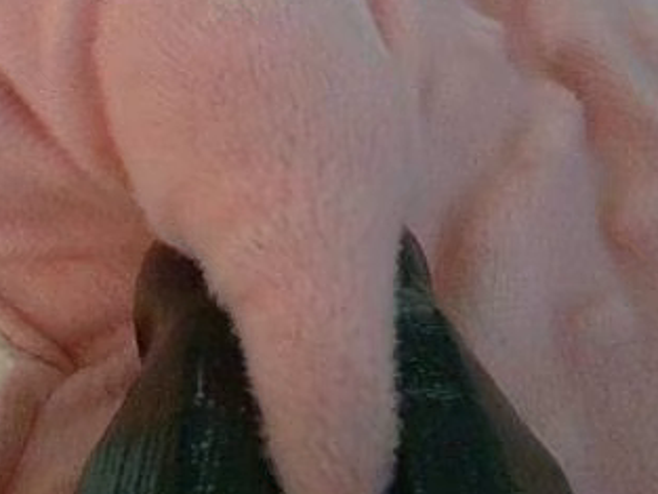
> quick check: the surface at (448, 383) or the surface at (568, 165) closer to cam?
the surface at (448, 383)
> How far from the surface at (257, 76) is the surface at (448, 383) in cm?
~2.8 cm
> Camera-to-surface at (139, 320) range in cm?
~7.8 cm
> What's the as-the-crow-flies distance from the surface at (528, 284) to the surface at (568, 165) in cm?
~2.2 cm
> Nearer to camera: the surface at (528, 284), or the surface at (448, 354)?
the surface at (448, 354)
